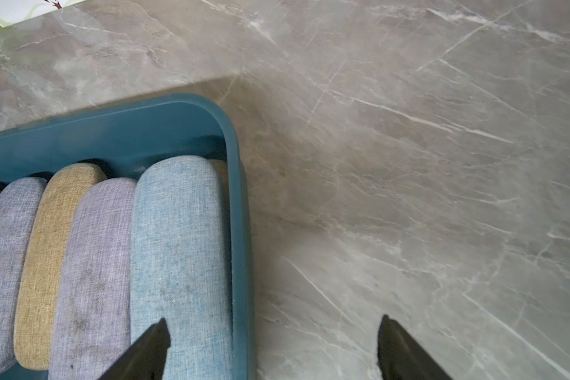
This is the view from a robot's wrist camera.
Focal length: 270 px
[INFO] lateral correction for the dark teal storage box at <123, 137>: left
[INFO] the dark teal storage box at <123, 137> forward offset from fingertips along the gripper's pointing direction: 16.0 centimeters
